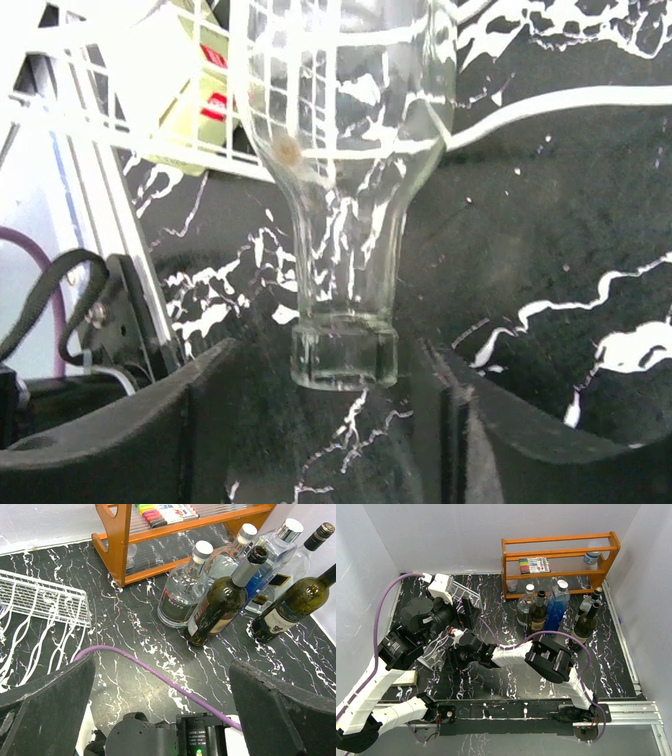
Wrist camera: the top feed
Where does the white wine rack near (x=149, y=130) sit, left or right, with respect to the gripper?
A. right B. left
B. left
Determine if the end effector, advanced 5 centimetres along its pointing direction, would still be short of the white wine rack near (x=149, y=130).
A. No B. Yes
B. Yes
